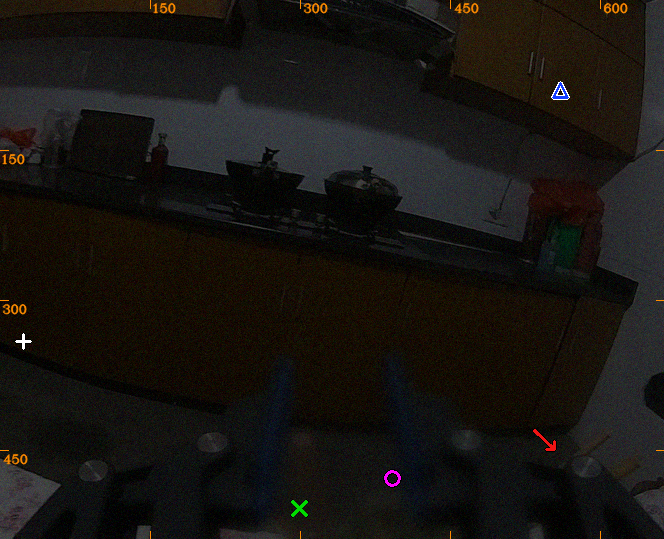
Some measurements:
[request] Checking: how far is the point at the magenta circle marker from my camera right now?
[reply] 1.32 m
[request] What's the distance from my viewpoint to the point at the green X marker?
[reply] 1.08 m
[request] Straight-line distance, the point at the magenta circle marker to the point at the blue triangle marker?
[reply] 1.79 m
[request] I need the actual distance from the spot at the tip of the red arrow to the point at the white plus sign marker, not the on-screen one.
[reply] 2.47 m
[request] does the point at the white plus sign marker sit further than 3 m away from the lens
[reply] no
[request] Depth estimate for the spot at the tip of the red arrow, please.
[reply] 1.61 m
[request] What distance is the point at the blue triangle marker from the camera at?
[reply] 1.48 m
